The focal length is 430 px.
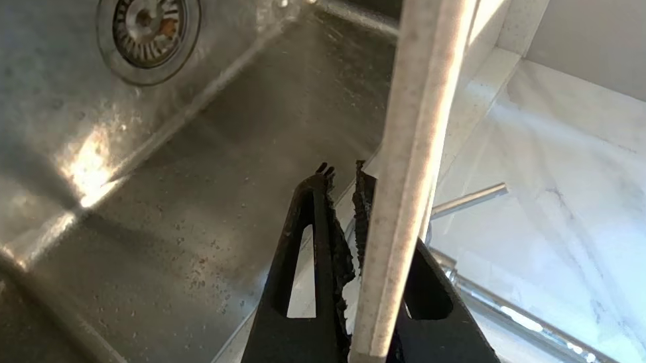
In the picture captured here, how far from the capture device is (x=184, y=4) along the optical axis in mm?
407

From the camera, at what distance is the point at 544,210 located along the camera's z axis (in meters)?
0.513

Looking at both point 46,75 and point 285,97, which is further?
point 285,97

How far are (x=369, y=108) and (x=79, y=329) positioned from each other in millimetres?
366

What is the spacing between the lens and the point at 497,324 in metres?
0.404

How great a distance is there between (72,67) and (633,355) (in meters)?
0.579

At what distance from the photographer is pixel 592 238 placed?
0.493 meters

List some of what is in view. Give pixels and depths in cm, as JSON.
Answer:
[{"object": "round drain strainer", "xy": [148, 22], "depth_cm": 38.2}]

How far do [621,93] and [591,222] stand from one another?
0.230 metres

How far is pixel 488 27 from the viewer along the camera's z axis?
22.12 inches

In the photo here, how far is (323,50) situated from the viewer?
53.7cm

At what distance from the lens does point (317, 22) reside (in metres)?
0.561

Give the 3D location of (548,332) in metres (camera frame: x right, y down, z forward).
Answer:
(0.197, 0.133, 0.376)

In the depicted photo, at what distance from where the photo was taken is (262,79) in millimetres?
507

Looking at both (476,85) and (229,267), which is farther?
(476,85)

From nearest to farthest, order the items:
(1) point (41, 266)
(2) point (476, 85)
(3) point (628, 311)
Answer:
(1) point (41, 266), (3) point (628, 311), (2) point (476, 85)

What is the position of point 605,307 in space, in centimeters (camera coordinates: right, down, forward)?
(29.3, 13.2, 44.8)

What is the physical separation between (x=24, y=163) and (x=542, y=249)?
0.520m
